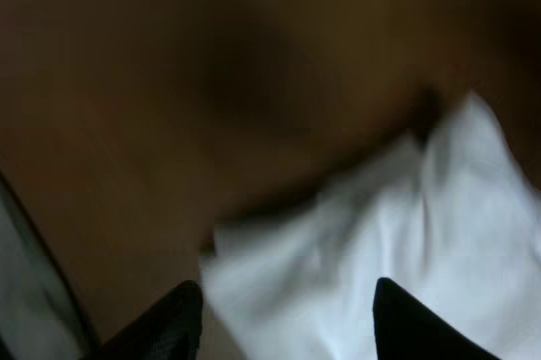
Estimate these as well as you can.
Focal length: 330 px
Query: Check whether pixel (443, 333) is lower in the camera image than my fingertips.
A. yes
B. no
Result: A. yes
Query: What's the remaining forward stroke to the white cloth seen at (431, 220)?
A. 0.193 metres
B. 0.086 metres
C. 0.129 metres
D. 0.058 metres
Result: C. 0.129 metres
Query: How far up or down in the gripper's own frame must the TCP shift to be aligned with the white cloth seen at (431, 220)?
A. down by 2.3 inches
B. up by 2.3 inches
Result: A. down by 2.3 inches
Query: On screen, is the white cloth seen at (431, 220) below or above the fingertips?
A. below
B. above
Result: B. above
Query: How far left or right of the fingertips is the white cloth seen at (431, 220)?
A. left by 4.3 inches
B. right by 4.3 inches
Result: B. right by 4.3 inches
